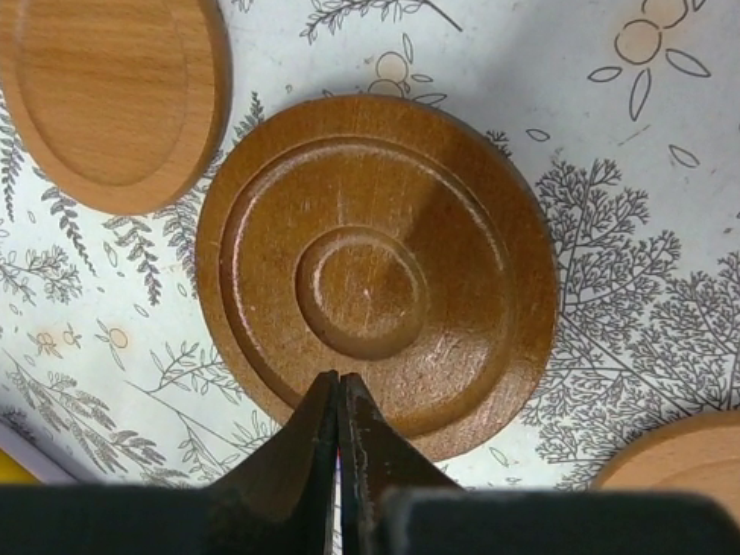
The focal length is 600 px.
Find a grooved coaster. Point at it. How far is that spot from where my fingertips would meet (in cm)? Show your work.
Where the fingertips would meet: pixel (339, 382), depth ≈ 14.9 cm
Grooved coaster: pixel (373, 244), depth ≈ 16.6 cm
Ahead = object depth - fingertip depth = 16.6 - 14.9 = 1.7 cm
Right of the fingertips ≈ 0.9 cm
Down from the fingertips ≈ -3.6 cm
Straight-line distance = √(ahead² + right² + down²) = √(1.7² + 0.9² + (-3.6)²) = 4.1 cm
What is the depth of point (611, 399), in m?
0.160
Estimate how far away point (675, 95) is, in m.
0.131
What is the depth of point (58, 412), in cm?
26.2
